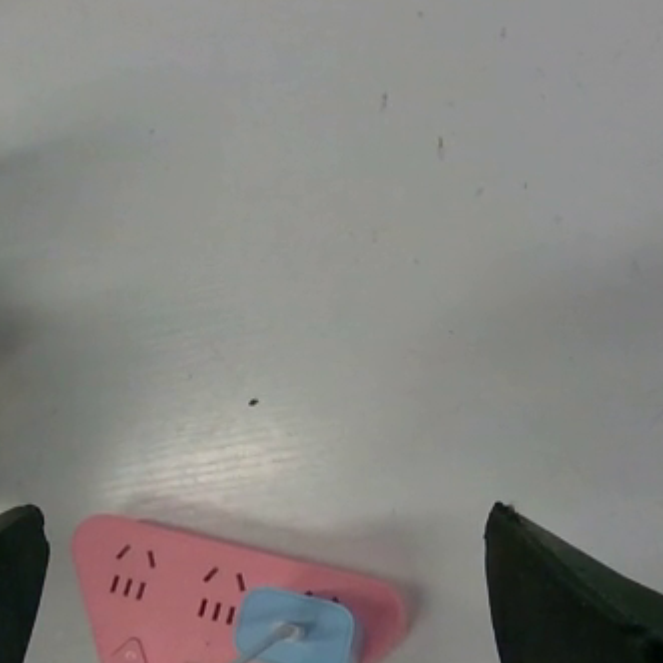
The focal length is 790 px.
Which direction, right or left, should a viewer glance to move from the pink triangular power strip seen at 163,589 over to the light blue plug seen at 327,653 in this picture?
right
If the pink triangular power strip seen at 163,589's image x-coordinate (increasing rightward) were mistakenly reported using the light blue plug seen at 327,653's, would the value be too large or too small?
too large
